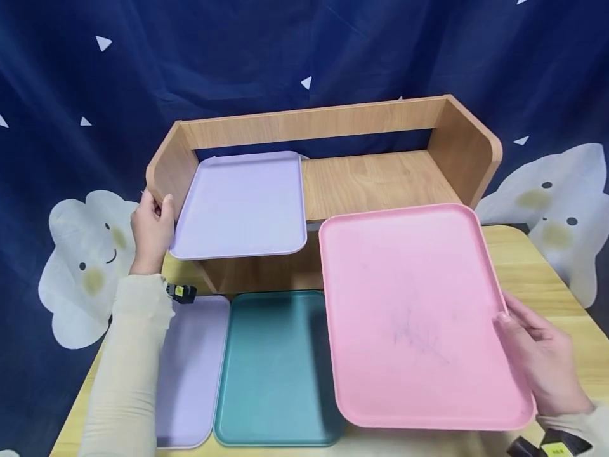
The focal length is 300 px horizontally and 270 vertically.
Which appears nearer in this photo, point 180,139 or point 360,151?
point 180,139

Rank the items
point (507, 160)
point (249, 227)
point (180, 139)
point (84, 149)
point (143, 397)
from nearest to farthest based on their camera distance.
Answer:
point (143, 397) → point (249, 227) → point (180, 139) → point (84, 149) → point (507, 160)

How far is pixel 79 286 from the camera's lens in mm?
572

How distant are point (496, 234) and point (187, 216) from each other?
726mm

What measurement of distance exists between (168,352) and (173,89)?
0.559 meters

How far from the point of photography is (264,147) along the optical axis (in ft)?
2.000

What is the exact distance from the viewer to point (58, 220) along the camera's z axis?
0.534 m

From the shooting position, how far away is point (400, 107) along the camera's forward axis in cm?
54.3

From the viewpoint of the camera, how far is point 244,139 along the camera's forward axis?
57.4 centimetres

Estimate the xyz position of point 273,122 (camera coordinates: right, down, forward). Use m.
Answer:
(-0.058, -0.217, 0.547)

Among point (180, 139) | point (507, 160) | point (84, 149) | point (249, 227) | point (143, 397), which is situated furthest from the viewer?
point (507, 160)

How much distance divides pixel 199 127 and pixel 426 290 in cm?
49.2

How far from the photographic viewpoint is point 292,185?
55.1 cm

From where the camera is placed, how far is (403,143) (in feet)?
2.024

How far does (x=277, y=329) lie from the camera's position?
0.621 meters

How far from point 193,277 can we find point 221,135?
410mm

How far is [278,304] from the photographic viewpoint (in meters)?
0.669

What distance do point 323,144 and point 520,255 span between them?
524 millimetres

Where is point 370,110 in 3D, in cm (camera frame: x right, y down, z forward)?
(11.6, -23.5, 54.3)

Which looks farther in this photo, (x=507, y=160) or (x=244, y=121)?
(x=507, y=160)

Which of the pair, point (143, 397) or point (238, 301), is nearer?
point (143, 397)

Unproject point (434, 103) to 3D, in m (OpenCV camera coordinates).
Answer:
(0.225, -0.242, 0.537)

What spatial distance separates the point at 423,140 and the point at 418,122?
0.067 metres
